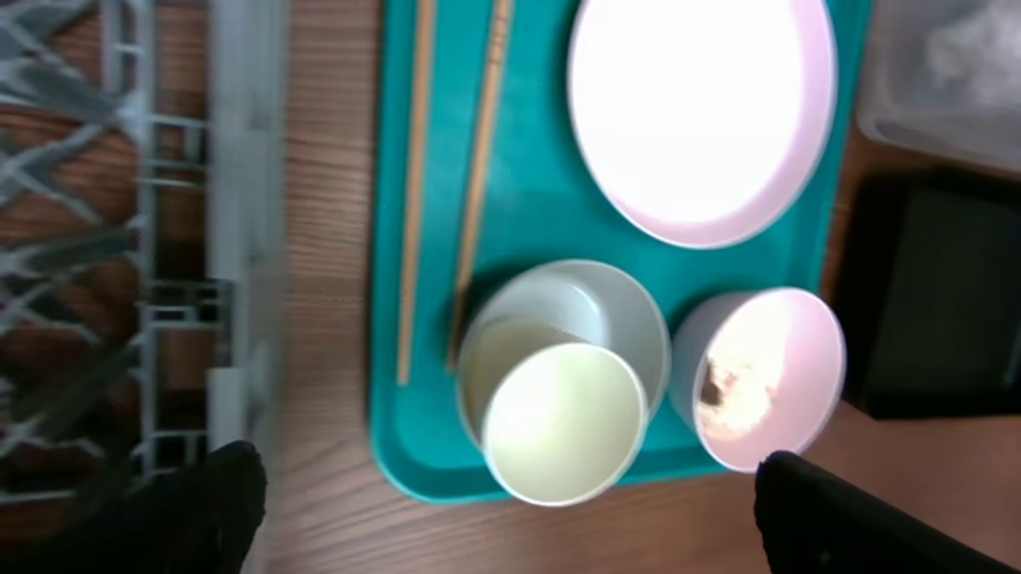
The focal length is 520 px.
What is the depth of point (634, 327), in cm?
30.5
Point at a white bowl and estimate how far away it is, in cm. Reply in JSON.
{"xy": [704, 77], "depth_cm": 31.3}
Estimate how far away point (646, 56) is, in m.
0.295
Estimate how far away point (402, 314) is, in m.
0.279
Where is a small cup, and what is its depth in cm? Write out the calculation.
Position in the image: (554, 407)
Endpoints: (459, 382), (635, 453)
Size in the image = sqrt((635 - 459)^2 + (453 - 382)^2) = 190 px
Physical size: about 9.0 cm
Distance = focal length * physical size / size in the image = 520 * 9.0 / 190 = 24.6 cm
